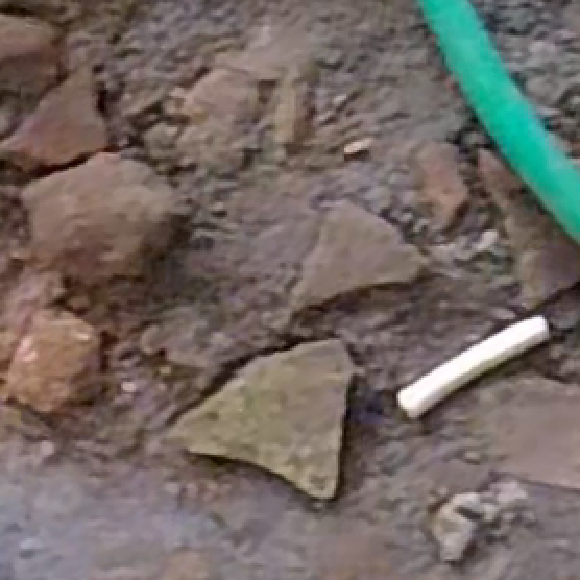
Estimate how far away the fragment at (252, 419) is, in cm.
54.7
